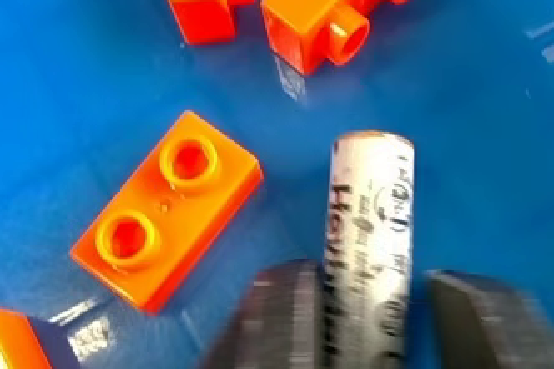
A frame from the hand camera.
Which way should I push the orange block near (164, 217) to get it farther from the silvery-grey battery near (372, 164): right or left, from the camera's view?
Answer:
Left.
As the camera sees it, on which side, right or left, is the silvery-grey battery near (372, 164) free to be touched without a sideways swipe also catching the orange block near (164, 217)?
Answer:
Right.
